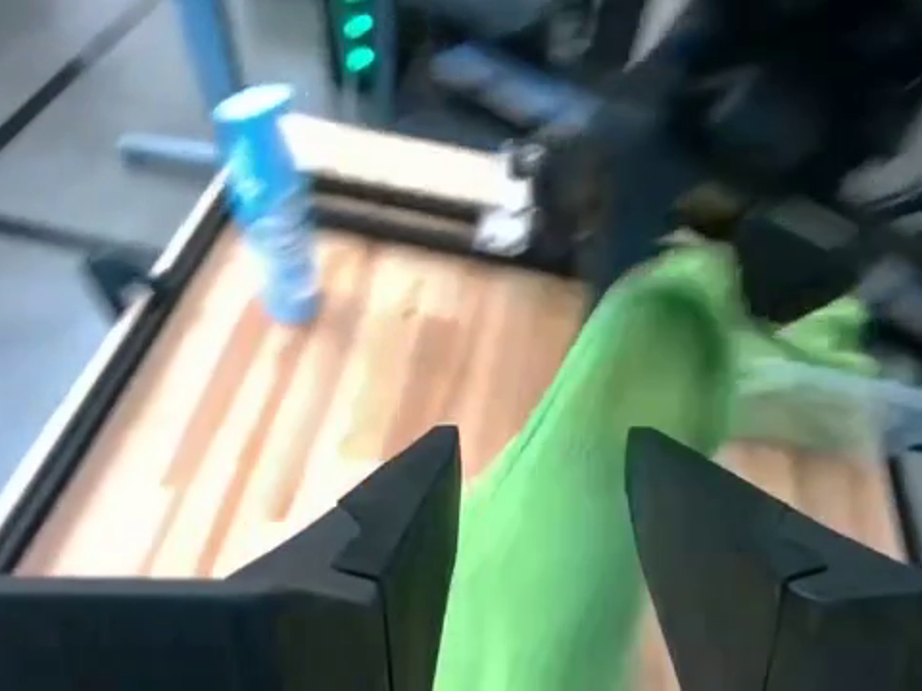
Q: my fingertips and the green cloth @ (596,478), less than 30 millimeters apart?
(A) Yes
(B) No
A: B
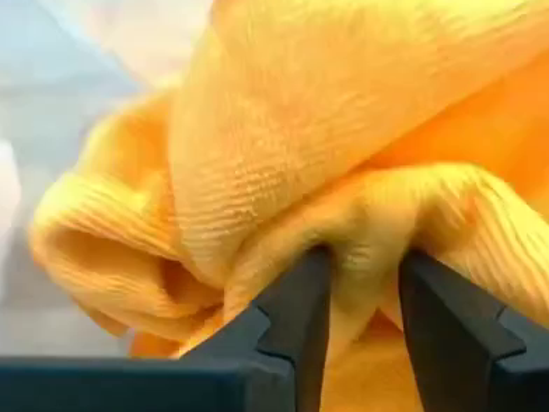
Q: my fingertips and the orange towel @ (409,146), less than 60 millimeters apart?
(A) No
(B) Yes
A: B
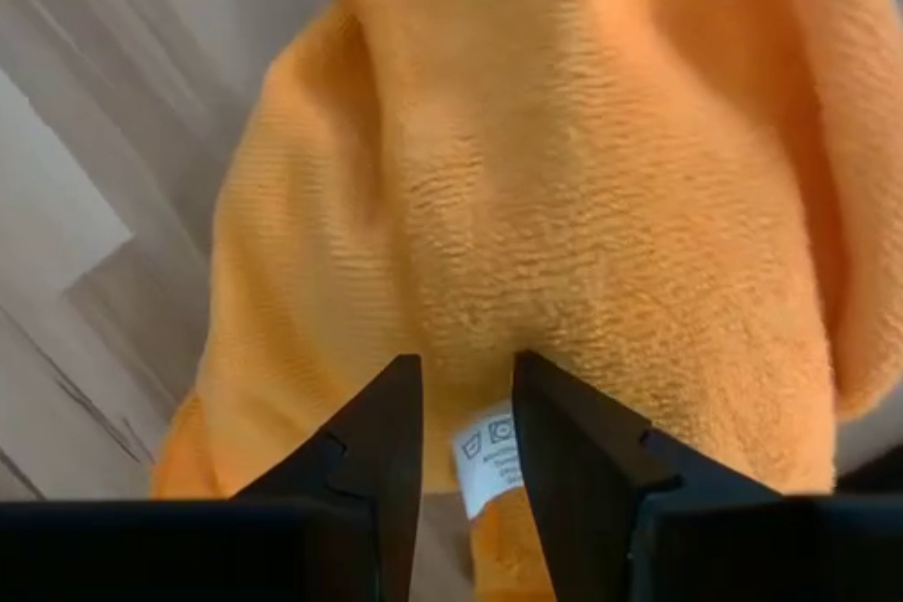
Q: my fingertips and the white care label @ (476,462), less than 40 millimeters apart?
(A) Yes
(B) No
A: A
